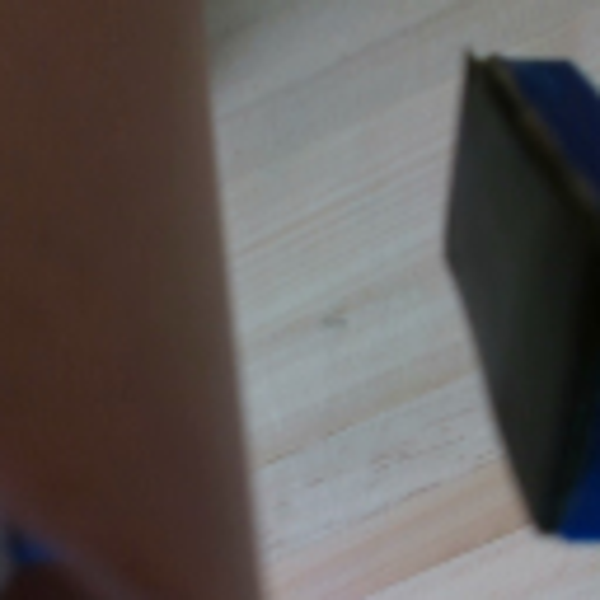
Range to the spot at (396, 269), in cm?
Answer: approx. 14.5 centimeters
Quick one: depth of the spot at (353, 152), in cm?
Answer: approx. 12.8 centimeters
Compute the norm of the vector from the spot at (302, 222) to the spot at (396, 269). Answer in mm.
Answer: approx. 27 millimeters
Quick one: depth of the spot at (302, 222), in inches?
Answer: approx. 5.3 inches
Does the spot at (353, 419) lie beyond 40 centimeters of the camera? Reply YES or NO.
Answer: NO
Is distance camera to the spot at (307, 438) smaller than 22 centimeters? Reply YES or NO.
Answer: YES
